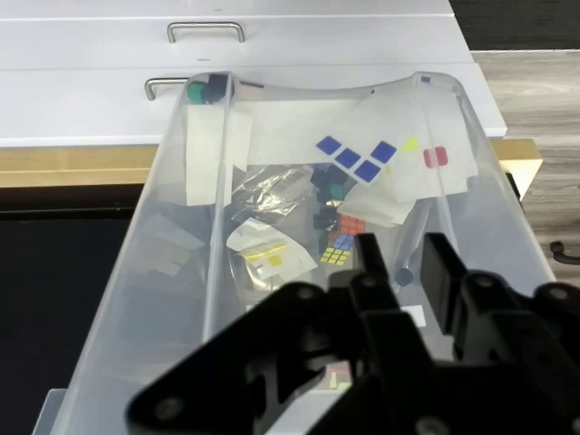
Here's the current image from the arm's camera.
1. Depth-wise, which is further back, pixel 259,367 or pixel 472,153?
That would be pixel 472,153.
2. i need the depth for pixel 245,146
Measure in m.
Around 0.340 m.
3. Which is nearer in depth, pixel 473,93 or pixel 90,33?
Looks like pixel 473,93.
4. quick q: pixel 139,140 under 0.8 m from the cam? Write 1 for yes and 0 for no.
1
